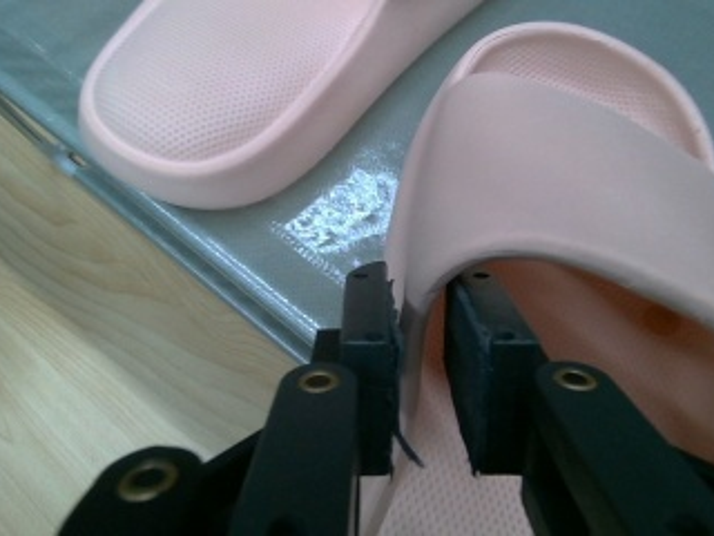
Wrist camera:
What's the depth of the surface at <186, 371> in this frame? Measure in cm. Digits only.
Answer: 34.8
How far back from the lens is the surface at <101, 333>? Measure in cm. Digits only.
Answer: 36.0
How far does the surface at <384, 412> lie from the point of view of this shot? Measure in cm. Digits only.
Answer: 7.7
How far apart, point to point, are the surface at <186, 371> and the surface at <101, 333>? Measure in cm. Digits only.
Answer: 7.1
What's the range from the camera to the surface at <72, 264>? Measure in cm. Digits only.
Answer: 38.0
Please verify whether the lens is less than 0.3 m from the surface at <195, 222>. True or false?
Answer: true
